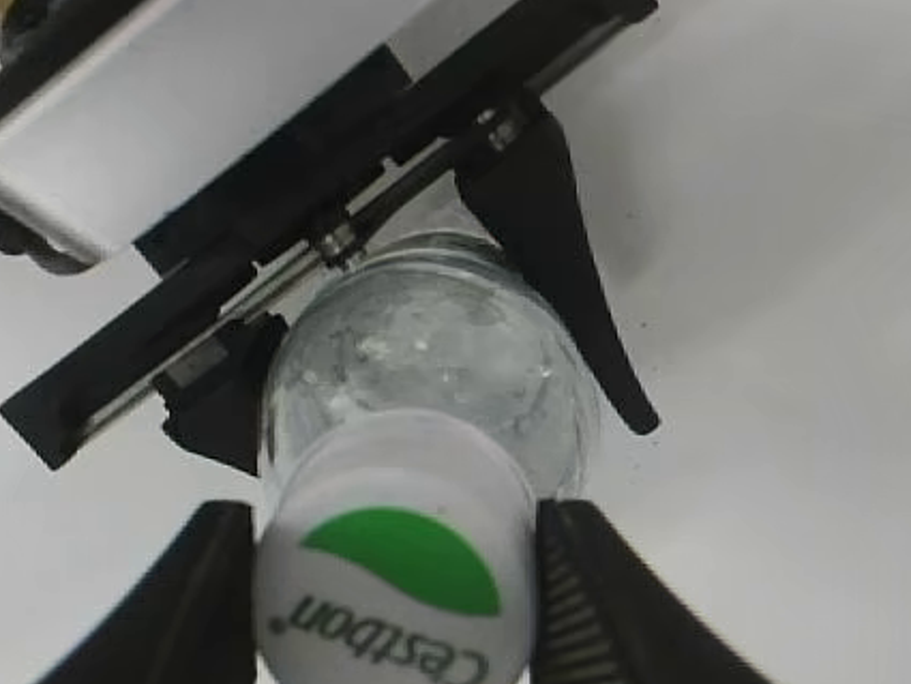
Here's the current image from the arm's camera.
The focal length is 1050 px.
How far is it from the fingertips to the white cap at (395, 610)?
Approx. 21mm
